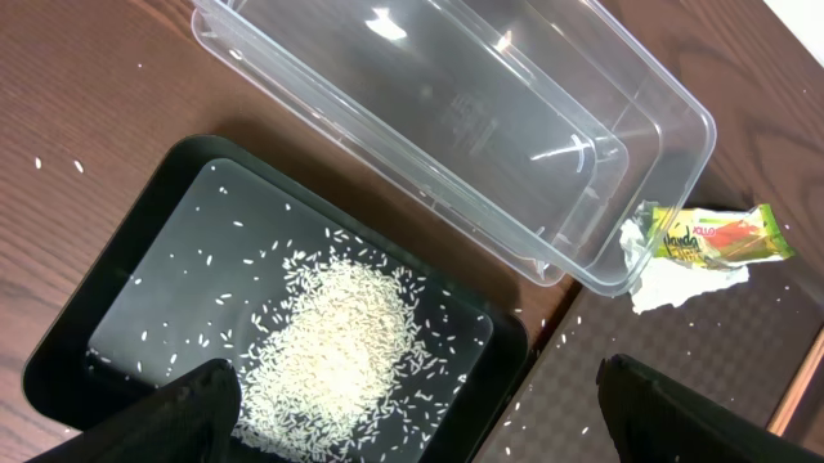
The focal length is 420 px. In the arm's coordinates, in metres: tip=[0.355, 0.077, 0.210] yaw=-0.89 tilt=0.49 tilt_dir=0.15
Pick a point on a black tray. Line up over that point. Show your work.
Black tray: at (215, 187)
Going straight down, the gripper lands at: (335, 268)
Error right in the image ~ -0.081 m
Error up in the image ~ 0.056 m
Image right, in the arm's axes = (cos(yaw), sin(yaw)) = (cos(-0.89), sin(-0.89)) = (0.629, -0.777)
Image up, in the arm's axes = (-sin(yaw), cos(yaw)) = (0.777, 0.629)
Move = error right * image right + error up * image up = -0.081 * (0.629, -0.777) + 0.056 * (0.777, 0.629) = (-0.007, 0.098) m
New position = tip + move = (0.355, 0.077) + (-0.007, 0.098) = (0.348, 0.175) m
Length of the move = sqrt((-0.007)**2 + 0.098**2) = 0.098 m
Lined up before the move (within 0.02 m)? 0.098 >= 0.02, so no
